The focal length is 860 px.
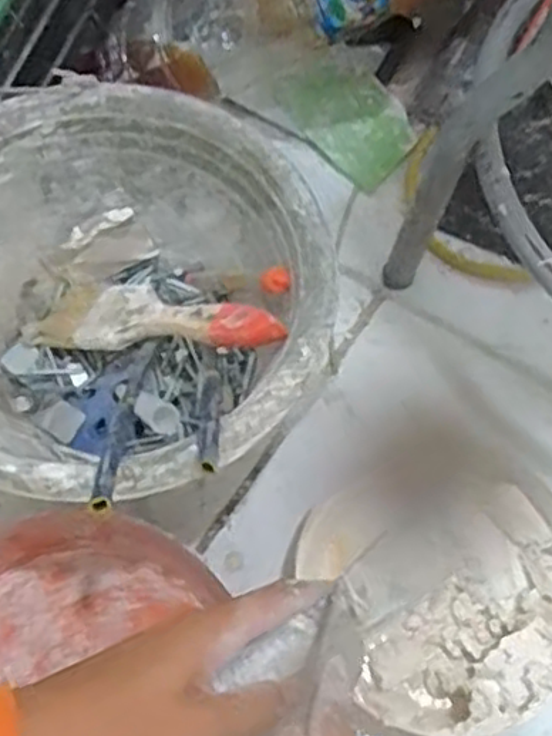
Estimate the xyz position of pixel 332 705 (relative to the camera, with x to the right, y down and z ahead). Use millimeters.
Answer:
(24, 145, 364)

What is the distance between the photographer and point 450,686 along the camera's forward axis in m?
0.506

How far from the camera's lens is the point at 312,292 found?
1.524 feet

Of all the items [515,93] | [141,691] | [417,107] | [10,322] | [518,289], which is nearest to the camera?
[141,691]

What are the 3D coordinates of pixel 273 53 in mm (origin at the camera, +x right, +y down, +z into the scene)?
(-2, -220, 612)

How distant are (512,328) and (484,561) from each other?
185 millimetres

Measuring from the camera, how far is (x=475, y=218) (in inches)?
26.37

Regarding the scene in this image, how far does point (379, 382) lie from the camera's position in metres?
0.595

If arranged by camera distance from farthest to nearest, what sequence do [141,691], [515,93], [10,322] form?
[10,322]
[515,93]
[141,691]

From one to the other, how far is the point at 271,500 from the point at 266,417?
0.151 m

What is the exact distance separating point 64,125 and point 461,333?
310 mm

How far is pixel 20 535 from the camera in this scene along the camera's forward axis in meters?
0.512

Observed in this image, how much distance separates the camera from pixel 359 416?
1.936 ft

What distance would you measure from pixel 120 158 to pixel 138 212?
0.044m

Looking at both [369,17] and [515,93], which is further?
[369,17]

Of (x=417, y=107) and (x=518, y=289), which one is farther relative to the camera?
(x=417, y=107)

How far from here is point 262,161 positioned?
49.8cm

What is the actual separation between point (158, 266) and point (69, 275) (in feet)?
0.202

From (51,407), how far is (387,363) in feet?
0.757

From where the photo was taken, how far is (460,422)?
57.9cm

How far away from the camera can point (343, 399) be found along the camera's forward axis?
595 millimetres

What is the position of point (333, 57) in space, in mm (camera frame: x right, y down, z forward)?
(47, -250, 704)

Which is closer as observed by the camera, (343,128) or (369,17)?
(369,17)
